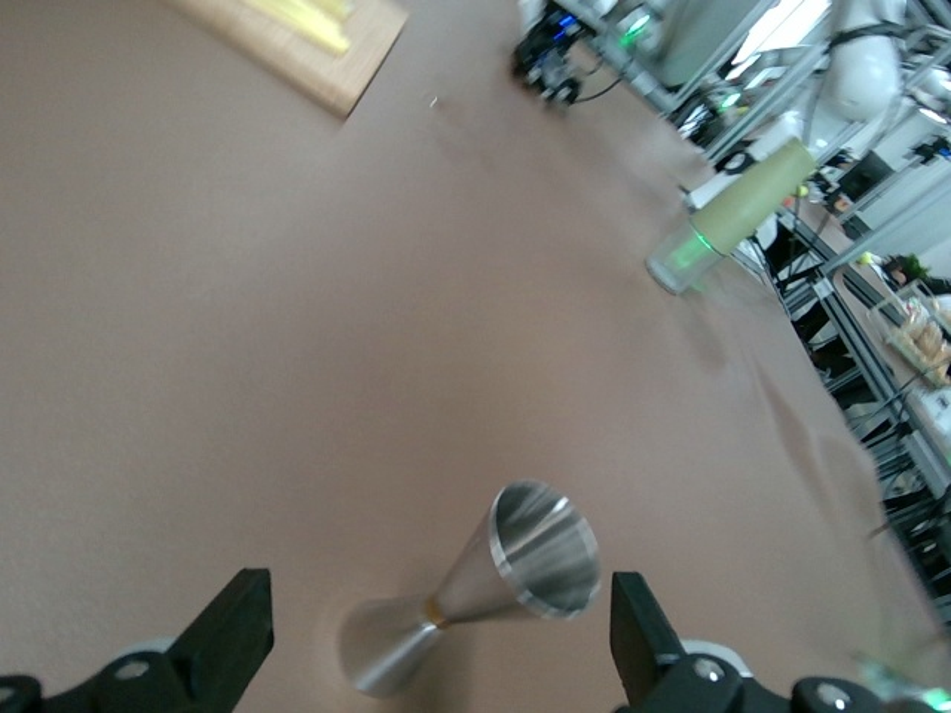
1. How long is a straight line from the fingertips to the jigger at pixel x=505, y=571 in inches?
1.5
